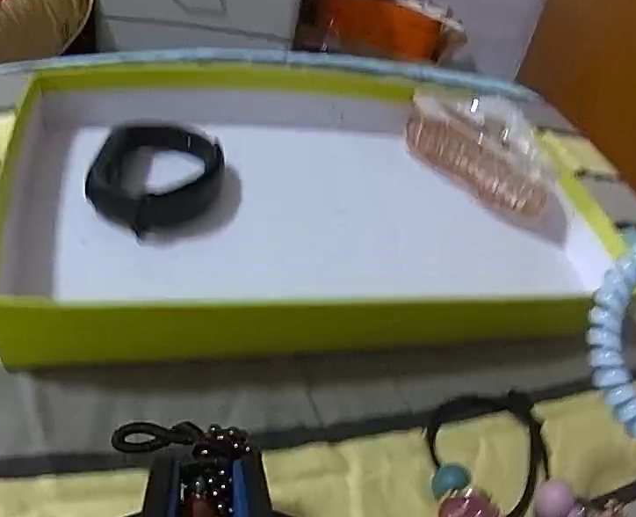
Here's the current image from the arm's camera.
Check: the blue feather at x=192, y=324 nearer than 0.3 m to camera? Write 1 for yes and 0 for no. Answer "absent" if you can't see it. absent
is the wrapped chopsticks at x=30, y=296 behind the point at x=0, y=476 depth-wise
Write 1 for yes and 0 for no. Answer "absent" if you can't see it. absent
